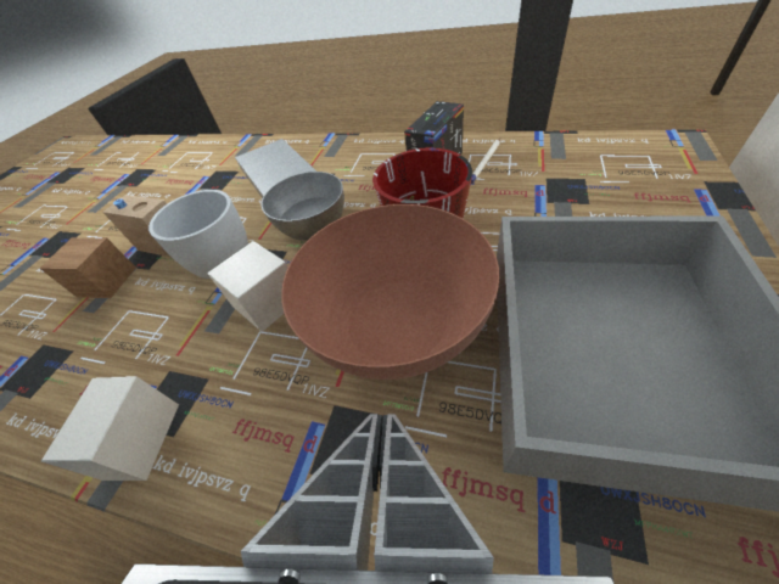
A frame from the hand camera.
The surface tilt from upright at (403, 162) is 7 deg.
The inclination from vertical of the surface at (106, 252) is 0 deg.
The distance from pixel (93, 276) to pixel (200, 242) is 0.145 meters.
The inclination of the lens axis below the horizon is 49 deg.
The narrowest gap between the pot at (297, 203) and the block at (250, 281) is 0.050 meters.
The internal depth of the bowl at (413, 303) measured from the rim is 0.070 meters.
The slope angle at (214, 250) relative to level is 86 deg.
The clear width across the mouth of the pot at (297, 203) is 0.101 meters.
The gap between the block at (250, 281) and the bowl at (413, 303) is 0.024 meters.
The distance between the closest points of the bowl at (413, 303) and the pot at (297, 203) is 0.071 meters.
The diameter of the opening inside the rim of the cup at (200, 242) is 0.082 meters.
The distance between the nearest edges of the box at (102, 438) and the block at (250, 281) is 0.094 meters.
